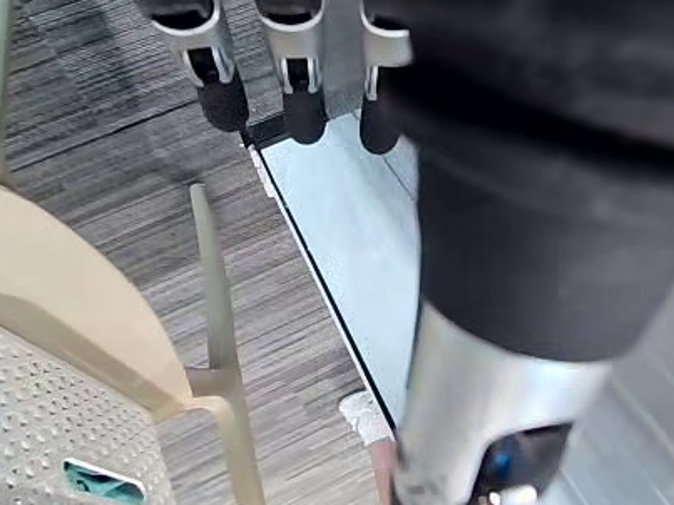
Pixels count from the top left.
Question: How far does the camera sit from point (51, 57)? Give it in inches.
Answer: about 23.1 in

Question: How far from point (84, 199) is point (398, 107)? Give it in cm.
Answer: about 77.1 cm

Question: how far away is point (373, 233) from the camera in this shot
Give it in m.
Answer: about 0.596 m

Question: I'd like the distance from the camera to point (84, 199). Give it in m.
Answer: about 0.738 m

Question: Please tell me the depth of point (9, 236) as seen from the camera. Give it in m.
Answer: about 0.296 m

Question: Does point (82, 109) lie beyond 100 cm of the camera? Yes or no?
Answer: no

